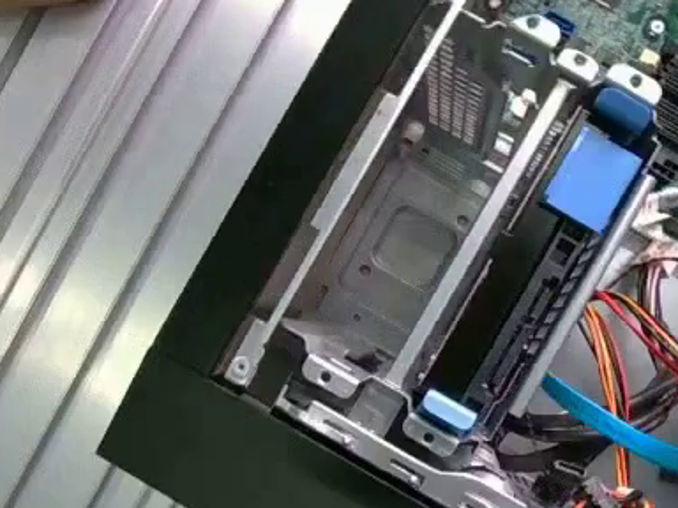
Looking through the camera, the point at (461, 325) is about 21 cm away.
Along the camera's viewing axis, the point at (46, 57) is 41 cm out.
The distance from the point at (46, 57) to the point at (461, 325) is 31 cm.
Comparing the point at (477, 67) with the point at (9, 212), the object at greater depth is the point at (9, 212).
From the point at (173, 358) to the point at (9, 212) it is 25 cm.
